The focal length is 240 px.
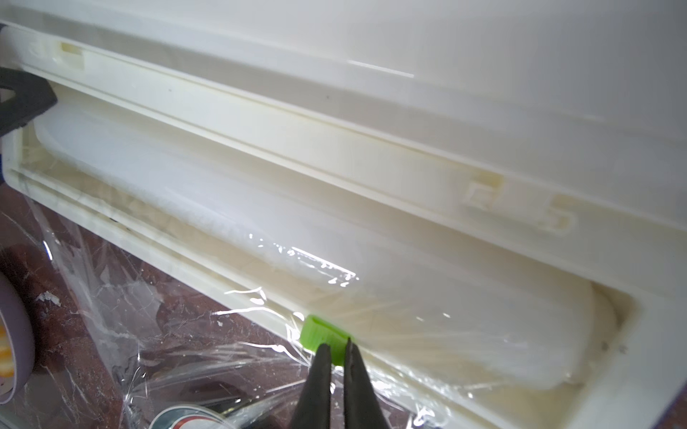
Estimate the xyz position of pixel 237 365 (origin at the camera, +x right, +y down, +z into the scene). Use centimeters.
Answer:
(-9.2, 13.1, 22.6)

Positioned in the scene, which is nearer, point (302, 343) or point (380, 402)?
point (380, 402)

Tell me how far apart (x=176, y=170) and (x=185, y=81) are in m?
0.04

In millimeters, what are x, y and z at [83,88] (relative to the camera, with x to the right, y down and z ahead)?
(-118, -56, 112)

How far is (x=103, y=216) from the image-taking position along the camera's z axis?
0.13 meters

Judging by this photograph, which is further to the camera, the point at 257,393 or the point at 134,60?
the point at 257,393

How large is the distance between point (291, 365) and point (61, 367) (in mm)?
362

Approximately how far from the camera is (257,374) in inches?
8.67

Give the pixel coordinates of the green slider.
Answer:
[319, 331]

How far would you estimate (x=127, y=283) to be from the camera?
0.846ft

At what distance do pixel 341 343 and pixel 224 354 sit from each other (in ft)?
0.62

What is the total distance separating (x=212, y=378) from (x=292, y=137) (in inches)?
10.10

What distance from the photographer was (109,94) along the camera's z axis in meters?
0.11

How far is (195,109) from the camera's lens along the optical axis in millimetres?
94

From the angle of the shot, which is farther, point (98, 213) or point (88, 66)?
point (98, 213)

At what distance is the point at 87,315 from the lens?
288 mm

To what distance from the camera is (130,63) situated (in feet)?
0.32

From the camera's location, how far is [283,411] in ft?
0.71
